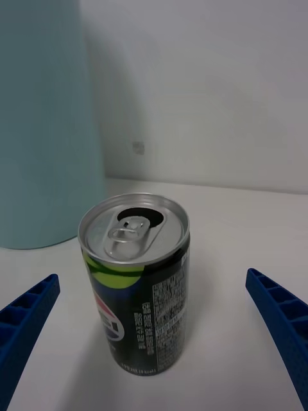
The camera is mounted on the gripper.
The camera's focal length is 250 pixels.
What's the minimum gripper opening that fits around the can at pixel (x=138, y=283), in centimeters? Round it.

5 cm

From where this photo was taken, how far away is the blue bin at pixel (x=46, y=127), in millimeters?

202 mm

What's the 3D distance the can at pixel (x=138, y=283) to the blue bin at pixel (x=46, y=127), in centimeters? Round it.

16 cm

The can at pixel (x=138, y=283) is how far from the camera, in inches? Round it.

4 in

